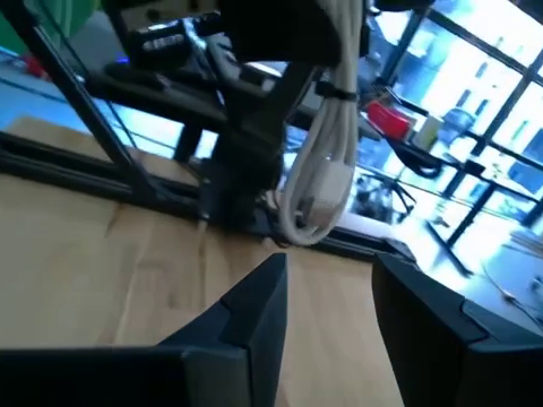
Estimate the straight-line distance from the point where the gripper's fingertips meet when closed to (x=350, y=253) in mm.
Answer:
583

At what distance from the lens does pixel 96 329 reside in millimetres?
368

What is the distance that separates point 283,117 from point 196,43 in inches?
13.07

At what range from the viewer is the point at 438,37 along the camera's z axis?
354.0 centimetres

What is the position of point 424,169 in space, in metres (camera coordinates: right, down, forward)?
(1.330, -0.300, 3.074)

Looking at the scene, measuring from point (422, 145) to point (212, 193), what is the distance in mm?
2092

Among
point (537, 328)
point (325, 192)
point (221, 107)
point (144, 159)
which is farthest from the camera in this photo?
point (537, 328)

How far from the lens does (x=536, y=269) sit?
11.811 ft

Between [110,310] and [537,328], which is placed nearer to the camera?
[110,310]

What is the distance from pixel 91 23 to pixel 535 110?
448.0 cm

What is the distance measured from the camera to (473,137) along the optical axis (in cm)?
407.9

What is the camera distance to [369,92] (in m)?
2.573

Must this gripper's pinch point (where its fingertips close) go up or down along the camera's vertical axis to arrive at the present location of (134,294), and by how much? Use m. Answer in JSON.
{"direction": "down", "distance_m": 0.083}

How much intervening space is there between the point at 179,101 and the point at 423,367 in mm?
826

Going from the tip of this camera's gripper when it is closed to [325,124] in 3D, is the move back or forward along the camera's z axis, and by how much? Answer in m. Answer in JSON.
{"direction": "forward", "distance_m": 0.041}

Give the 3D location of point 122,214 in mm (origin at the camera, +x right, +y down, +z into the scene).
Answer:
(-207, 15, 529)

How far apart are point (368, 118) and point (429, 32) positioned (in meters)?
1.838

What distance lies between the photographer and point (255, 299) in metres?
0.075

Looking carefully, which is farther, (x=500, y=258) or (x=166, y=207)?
(x=500, y=258)

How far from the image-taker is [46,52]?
0.439 m

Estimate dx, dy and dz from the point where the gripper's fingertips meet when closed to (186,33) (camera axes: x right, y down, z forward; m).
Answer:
(-0.065, -0.111, 0.094)

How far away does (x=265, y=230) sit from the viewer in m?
0.600

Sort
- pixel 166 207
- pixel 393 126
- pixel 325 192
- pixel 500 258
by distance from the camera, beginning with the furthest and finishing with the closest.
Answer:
pixel 500 258 → pixel 393 126 → pixel 166 207 → pixel 325 192

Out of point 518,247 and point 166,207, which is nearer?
point 166,207

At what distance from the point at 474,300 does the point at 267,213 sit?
257.3 cm

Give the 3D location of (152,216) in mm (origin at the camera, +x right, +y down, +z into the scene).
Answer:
(-173, 19, 550)

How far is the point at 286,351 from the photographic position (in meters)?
0.434
